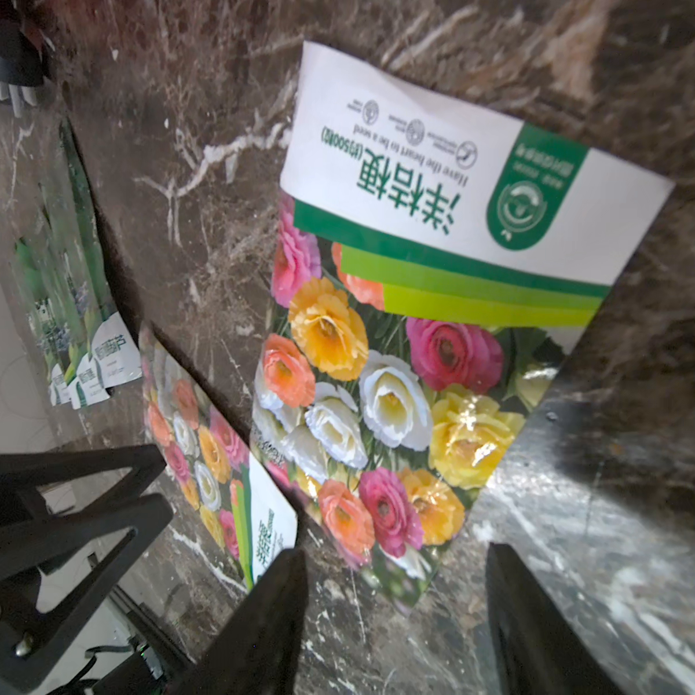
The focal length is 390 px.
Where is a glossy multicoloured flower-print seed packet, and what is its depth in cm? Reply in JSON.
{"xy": [460, 235], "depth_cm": 10.9}
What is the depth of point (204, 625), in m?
0.354
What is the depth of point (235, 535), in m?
0.256
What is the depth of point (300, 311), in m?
0.157
